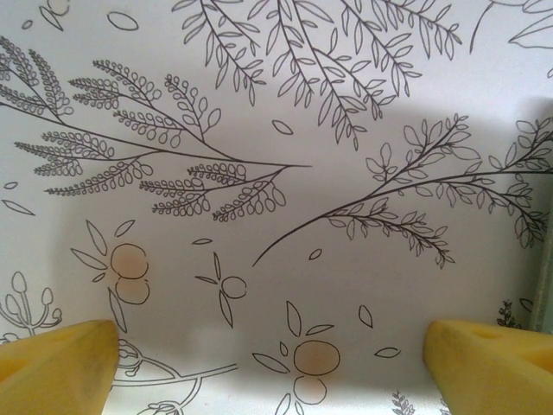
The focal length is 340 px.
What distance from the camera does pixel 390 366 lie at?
93 mm

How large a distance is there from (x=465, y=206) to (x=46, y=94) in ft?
0.37

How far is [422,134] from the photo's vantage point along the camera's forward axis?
84 millimetres

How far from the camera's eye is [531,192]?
0.278 feet

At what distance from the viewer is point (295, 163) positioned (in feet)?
0.28

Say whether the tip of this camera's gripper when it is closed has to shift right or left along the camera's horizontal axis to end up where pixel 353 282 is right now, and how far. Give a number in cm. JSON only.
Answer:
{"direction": "right", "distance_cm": 1.8}

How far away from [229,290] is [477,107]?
0.08 m

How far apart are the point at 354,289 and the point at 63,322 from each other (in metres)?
0.08

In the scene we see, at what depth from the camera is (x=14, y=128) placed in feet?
0.29

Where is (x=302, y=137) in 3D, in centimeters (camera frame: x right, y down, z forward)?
(0.6, -1.8, 8.5)

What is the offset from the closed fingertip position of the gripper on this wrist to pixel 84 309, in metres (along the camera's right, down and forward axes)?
(-0.057, -0.006, 0.000)

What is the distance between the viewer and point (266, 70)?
83 millimetres

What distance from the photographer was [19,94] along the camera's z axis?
0.09 meters

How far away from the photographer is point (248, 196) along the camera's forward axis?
8.8 centimetres

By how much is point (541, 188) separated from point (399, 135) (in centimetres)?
3.9

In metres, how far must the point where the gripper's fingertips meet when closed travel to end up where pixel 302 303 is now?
0.01

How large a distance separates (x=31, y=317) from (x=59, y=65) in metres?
0.07

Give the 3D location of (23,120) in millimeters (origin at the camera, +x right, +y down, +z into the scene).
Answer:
(-67, -23, 87)

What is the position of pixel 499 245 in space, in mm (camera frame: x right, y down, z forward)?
(58, 10, 87)

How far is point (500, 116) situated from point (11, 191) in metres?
0.13

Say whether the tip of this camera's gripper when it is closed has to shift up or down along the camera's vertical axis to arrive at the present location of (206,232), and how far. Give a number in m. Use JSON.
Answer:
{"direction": "up", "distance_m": 0.028}

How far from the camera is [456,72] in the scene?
3.21 inches
